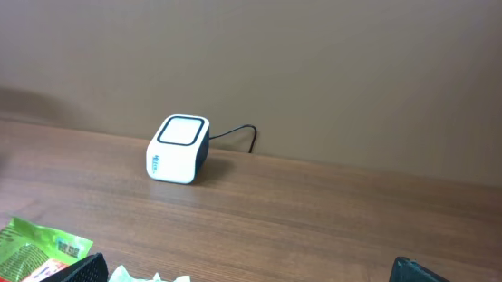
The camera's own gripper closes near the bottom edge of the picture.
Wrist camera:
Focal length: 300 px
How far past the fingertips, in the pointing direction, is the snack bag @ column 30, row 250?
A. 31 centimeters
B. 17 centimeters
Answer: B. 17 centimeters
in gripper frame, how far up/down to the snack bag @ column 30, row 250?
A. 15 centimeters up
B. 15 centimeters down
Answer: B. 15 centimeters down
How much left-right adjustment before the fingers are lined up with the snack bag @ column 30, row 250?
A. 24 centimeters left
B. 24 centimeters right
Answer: A. 24 centimeters left
